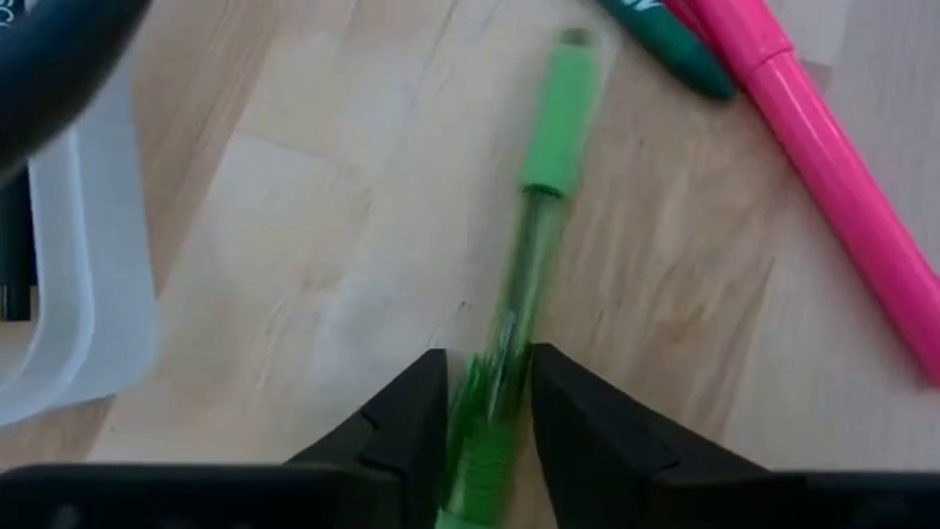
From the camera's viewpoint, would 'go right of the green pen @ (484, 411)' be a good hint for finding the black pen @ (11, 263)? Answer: no
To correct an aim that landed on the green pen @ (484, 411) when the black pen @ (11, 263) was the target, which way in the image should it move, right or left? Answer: left
